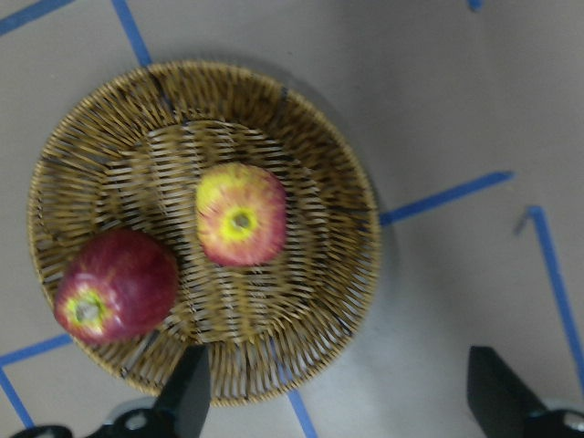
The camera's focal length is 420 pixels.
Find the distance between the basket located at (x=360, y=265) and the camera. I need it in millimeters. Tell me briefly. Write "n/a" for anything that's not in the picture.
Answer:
The distance from the camera to the basket located at (x=360, y=265) is 306 mm.
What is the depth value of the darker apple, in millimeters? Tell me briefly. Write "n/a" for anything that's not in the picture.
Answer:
Along the camera's viewing axis, the darker apple is 262 mm out.
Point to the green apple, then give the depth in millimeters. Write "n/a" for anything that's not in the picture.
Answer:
n/a
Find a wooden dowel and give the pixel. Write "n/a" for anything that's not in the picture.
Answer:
n/a
